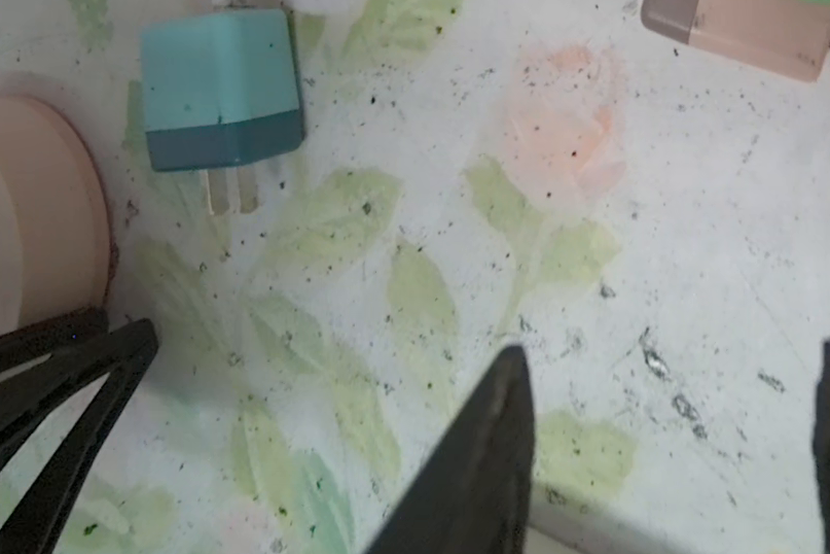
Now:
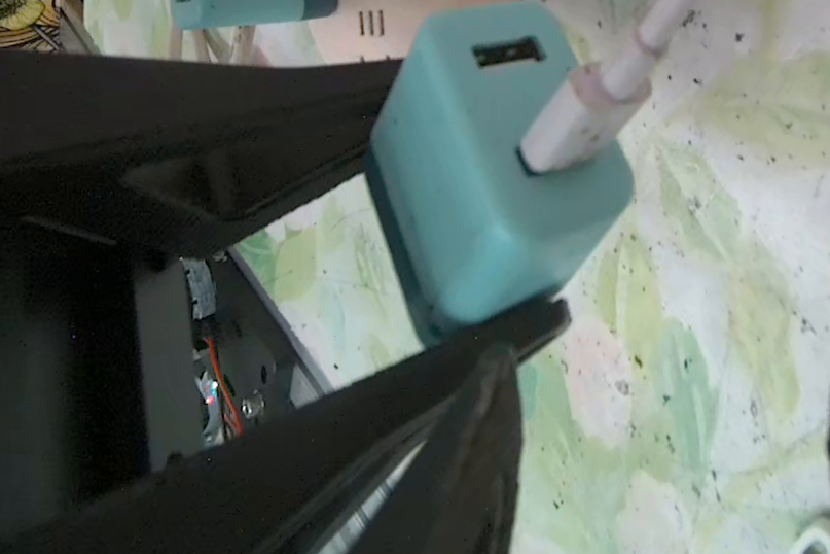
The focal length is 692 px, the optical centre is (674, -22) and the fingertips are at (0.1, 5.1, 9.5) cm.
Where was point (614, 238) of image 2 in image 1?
[236, 408]
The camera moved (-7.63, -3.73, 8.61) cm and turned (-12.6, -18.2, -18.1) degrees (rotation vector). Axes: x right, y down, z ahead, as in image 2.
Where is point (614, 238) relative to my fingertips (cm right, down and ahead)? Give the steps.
In image 1: (236, 408)
Lens distortion: small
With the camera's turn undone = (236, 408) rotated by (12.6, 18.2, 18.1) degrees = (455, 88)
Parallax in x = 455 - 614 = -159 px
Pixels from centre = 455 - 674 = -219 px
Depth = (focal length * move right - pixels from centre * move ahead) / parallax = (692 * (-7.63) - (-219) * 8.61) / (-159) = (-5279.96 - (-1885.59)) / (-159) = -3394.37 / (-159) = 21.3 cm
Right of the camera: about -1.8 cm
Down from the camera: about 7.4 cm
From the fingertips = (right, down, depth) - fingertips = (-1.8, 7.4, 21.3) - (0.1, 5.1, 9.5) = (-1.9, 2.3, 11.8) cm
Between the fingers? no
